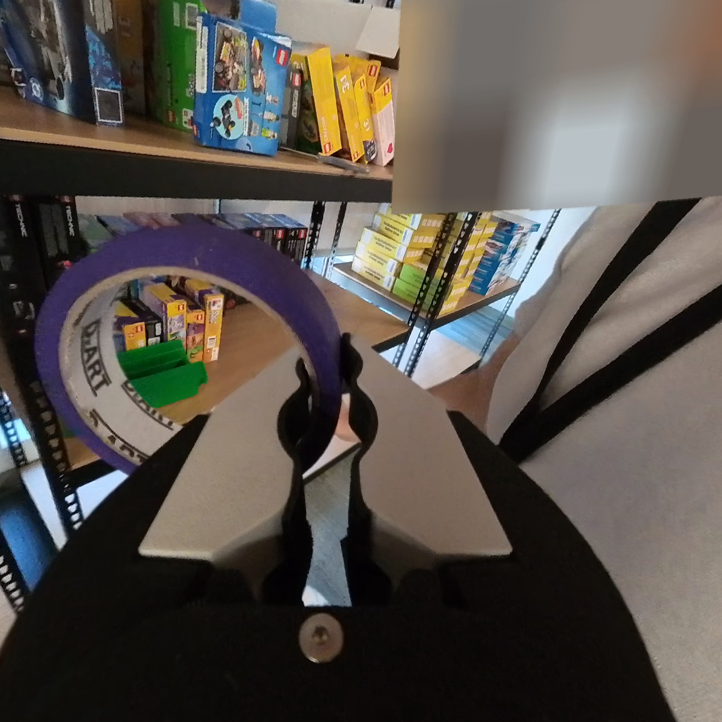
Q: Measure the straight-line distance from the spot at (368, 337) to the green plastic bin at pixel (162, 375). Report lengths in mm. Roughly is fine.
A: 729 mm
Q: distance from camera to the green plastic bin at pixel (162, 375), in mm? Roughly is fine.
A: 755 mm
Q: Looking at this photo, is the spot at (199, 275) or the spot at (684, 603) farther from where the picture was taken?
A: the spot at (684, 603)
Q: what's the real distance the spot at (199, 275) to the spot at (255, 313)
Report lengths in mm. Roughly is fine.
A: 1219 mm
